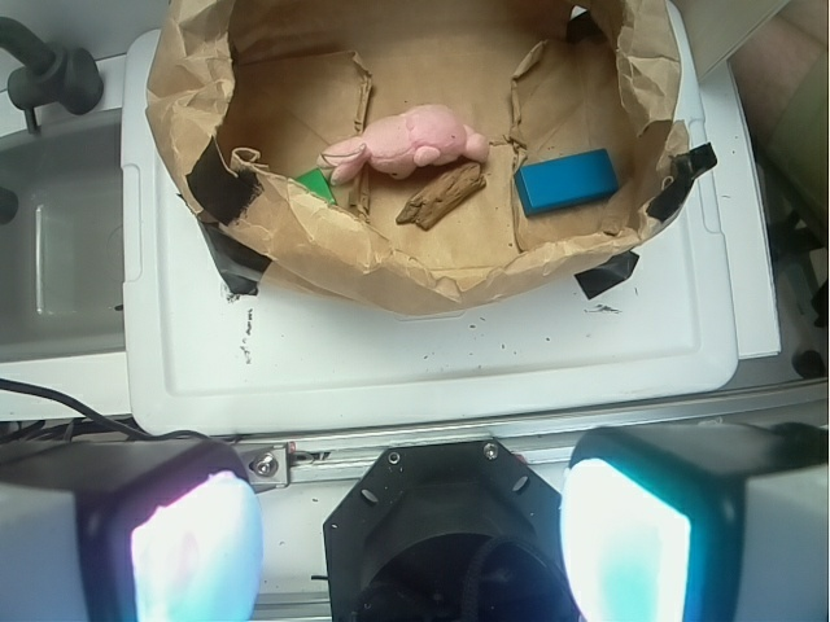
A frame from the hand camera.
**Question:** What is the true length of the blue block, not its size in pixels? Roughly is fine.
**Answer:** 64 millimeters

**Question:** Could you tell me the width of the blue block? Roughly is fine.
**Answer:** 31 millimeters

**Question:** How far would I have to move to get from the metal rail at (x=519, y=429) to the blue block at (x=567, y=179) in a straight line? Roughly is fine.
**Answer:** 163 millimeters

